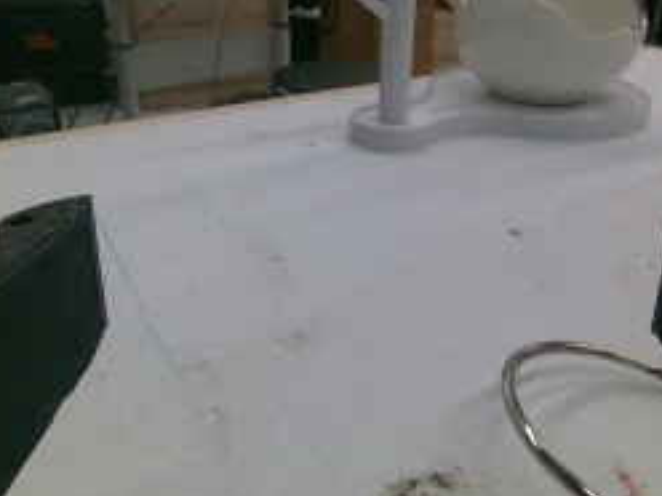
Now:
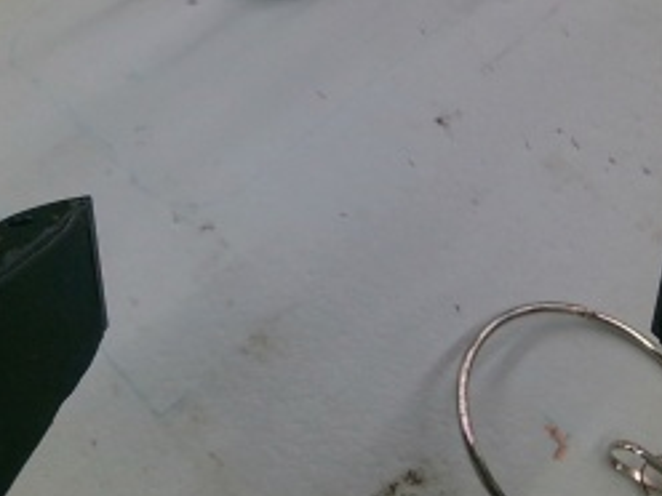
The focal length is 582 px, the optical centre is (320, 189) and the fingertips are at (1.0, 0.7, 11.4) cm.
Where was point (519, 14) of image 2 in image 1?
[598, 186]
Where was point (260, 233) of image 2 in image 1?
[323, 269]
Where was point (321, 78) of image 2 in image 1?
[408, 195]
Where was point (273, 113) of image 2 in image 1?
[359, 206]
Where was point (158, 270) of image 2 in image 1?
[220, 276]
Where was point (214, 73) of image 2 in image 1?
[316, 179]
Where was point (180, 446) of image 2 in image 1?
[186, 396]
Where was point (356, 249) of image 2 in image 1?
[414, 294]
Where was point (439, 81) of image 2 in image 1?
[516, 211]
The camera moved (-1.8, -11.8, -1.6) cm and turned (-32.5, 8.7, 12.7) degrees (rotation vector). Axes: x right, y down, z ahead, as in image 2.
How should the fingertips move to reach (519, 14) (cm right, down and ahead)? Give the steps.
Same point in image 1: (598, 186)
Lens distortion: small
Corrected for the turn = (598, 186) rotated by (32.5, -8.7, -12.7) degrees = (492, -238)
Parallax in y = -238 − 14 = -252 px
Pixels from centre = -238 − 189 = -427 px
Depth = (focal length × move down − pixels from centre × move ahead) ÷ parallax = (582 × (-11.8) − (-427) × (-1.6)) ÷ (-252) = (-6867.6 − 683.2) ÷ (-252) = -7550.8 ÷ (-252) = 30.0 cm
Right of the camera = (x − centre x) × depth ÷ focal length = (519 − 320) × 30.0 ÷ 582 = 10.3 cm
Down from the camera = (y − centre y) × depth ÷ focal length = (14 − 189) × 30.0 ÷ 582 = -9.0 cm
Offset = (right, down, depth) − fingertips = (10.3, -9.0, 30.0) − (1.0, 0.7, 11.4) = (9.3, -9.7, 18.6) cm
Between the fingers? no
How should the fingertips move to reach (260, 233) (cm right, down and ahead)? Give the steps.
Same point in image 1: (323, 269)
Lens distortion: small
Corrected for the turn = (323, 269) rotated by (32.5, -8.7, -12.7) degrees = (208, -69)
Parallax in y = -69 − 233 = -302 px
Pixels from centre = -69 − 189 = -258 px
Depth = (focal length × move down − pixels from centre × move ahead) ÷ parallax = (582 × (-11.8) − (-258) × (-1.6)) ÷ (-302) = (-6867.6 − 412.8) ÷ (-302) = -7280.4 ÷ (-302) = 24.1 cm
Right of the camera = (x − centre x) × depth ÷ focal length = (260 − 320) × 24.1 ÷ 582 = -2.5 cm
Down from the camera = (y − centre y) × depth ÷ focal length = (233 − 189) × 24.1 ÷ 582 = 1.8 cm
Offset = (right, down, depth) − fingertips = (-2.5, 1.8, 24.1) − (1.0, 0.7, 11.4) = (-3.5, 1.1, 12.7) cm
Between the fingers? no
